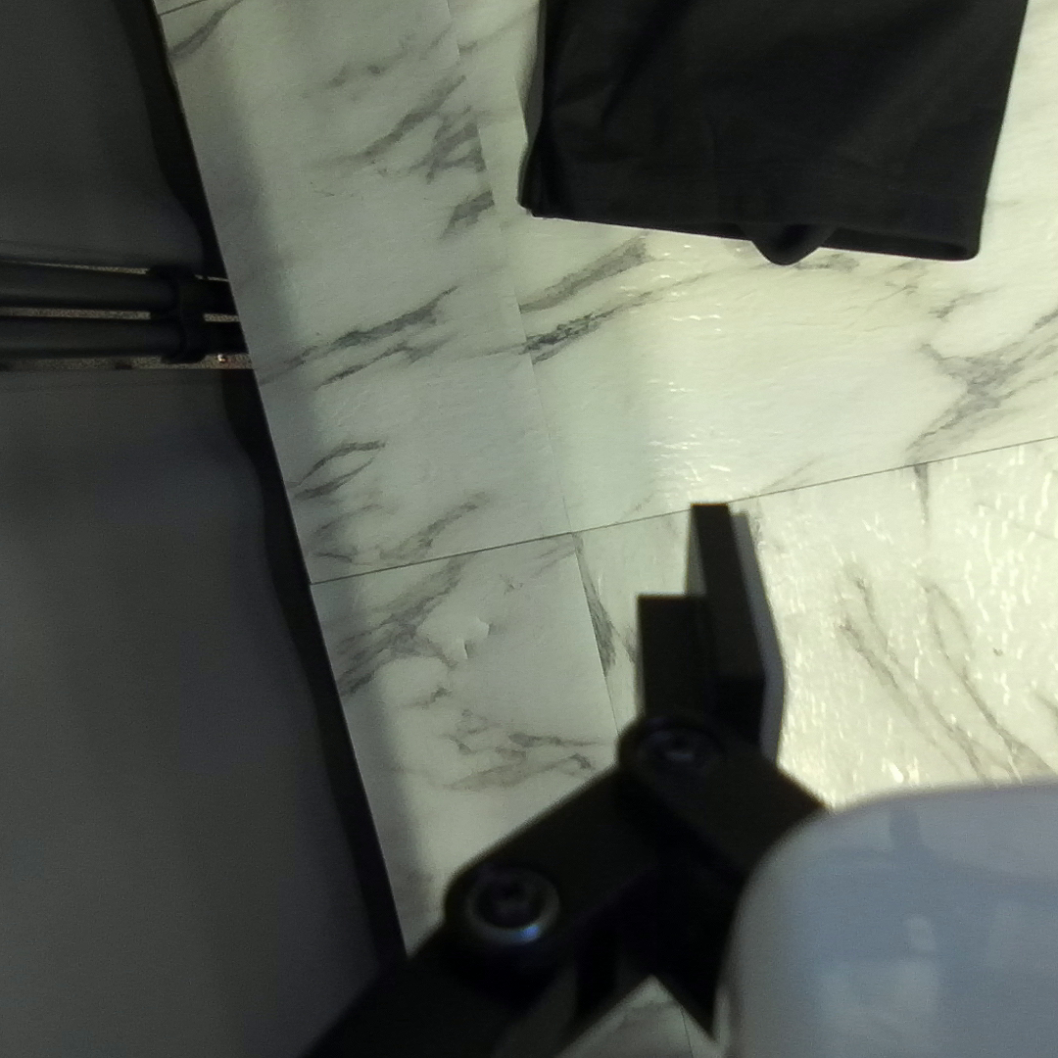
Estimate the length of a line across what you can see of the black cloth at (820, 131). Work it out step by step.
Actual size: about 21.2 cm
Edges: (535, 131), (997, 131)
Apparent size = 997 - 535 = 462 px
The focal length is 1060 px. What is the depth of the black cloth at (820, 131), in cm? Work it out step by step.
Depth = focal length * actual size / apparent size = 1060 * 21.2 / 462 = 48.6 cm
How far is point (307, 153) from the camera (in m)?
0.549
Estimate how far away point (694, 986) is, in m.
0.105
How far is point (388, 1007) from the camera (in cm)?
8.7
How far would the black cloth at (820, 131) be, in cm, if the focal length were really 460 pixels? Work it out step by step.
Depth = focal length * actual size / apparent size = 460 * 21.2 / 462 = 21.1 cm
